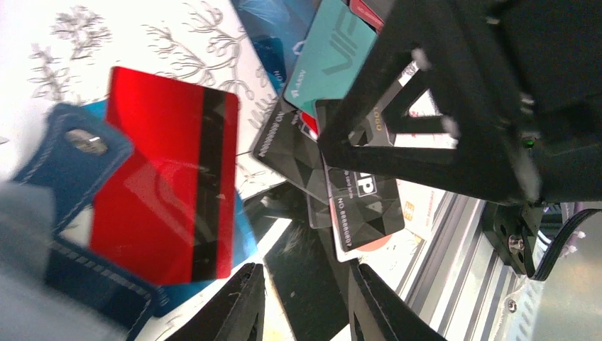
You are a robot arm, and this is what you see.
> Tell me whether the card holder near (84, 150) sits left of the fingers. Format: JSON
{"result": true}
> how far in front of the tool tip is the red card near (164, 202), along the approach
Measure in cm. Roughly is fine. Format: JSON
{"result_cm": 3}
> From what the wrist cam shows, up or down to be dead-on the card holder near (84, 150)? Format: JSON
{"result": "up"}
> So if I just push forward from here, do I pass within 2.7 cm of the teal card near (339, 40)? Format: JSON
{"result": false}
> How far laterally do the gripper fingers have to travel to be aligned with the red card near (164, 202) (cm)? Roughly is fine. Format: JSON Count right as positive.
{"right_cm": -6}
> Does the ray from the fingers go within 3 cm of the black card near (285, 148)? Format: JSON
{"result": true}
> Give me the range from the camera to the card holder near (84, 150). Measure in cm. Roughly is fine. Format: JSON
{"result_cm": 9}
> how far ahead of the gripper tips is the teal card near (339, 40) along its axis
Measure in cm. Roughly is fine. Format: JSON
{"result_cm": 14}
